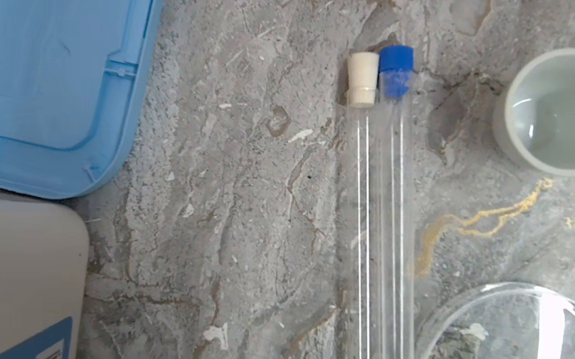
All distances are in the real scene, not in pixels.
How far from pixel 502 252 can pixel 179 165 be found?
16.2 cm

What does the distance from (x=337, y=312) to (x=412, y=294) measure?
0.036 meters

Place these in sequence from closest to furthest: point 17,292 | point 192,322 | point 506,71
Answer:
point 17,292 → point 506,71 → point 192,322

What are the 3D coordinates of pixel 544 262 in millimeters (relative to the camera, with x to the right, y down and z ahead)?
(116, 35, 186)

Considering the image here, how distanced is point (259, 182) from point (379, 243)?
6.5cm

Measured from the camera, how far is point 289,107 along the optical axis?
20.4 centimetres

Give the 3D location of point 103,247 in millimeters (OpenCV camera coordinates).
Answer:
(-99, 34, 218)

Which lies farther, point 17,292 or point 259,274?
point 259,274

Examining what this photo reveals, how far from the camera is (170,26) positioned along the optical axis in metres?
0.214

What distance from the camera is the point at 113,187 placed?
21.7 centimetres

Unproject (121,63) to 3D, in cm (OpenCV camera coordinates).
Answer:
(-8.9, -5.8, 21.2)

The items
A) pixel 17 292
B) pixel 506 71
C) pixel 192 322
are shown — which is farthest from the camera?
pixel 192 322

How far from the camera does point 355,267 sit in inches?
7.82

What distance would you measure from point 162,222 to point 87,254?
0.149 feet

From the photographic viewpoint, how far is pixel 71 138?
0.705ft

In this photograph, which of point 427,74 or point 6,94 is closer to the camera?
point 427,74

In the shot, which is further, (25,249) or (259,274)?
(259,274)

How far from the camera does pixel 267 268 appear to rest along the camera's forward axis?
0.672ft

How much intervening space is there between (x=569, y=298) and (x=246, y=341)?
5.90 inches

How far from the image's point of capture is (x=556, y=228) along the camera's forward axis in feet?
0.610

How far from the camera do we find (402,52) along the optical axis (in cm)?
18.2

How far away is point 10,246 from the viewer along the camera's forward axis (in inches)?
6.21
